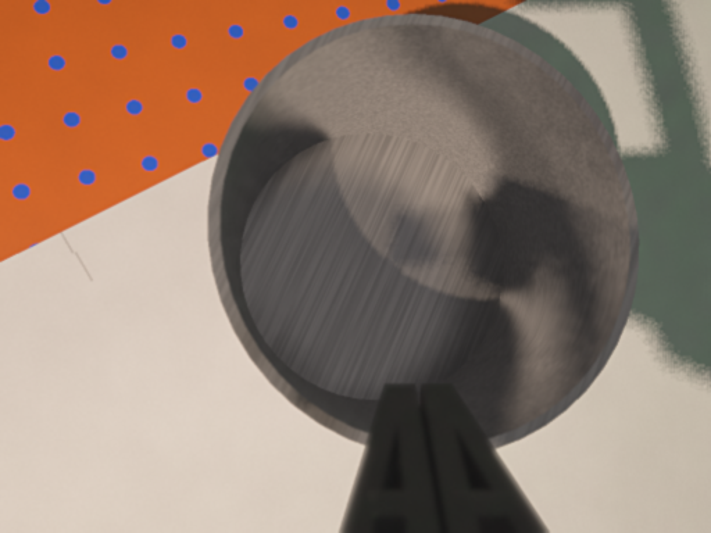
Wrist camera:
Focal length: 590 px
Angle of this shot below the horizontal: 76 deg
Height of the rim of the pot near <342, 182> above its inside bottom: 6.5 centimetres
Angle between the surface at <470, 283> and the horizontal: 0 deg
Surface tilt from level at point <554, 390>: 88 deg
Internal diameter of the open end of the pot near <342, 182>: 10.5 centimetres
